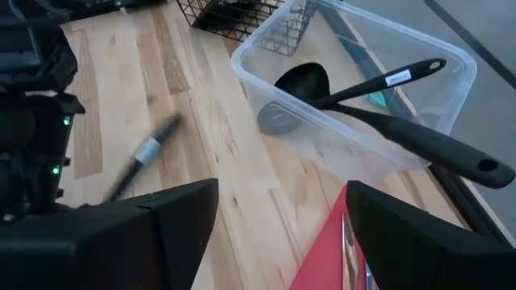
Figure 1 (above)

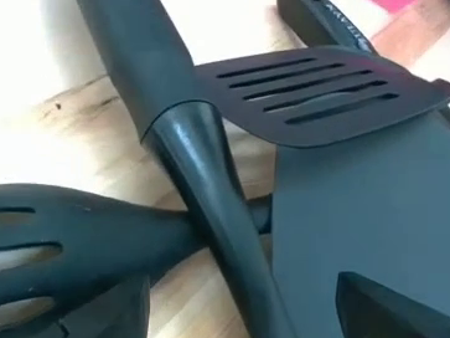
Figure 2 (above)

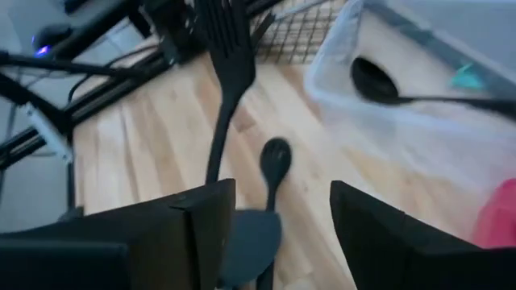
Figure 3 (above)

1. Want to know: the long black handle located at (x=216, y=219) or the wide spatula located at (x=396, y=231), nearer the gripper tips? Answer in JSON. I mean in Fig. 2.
{"value": "long black handle"}
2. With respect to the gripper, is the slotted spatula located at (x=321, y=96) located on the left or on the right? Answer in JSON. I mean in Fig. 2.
{"value": "right"}
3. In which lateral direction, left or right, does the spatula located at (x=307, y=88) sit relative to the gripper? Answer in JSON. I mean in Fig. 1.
{"value": "right"}
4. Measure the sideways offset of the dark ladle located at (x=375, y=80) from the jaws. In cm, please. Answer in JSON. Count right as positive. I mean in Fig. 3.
{"right_cm": 17.6}
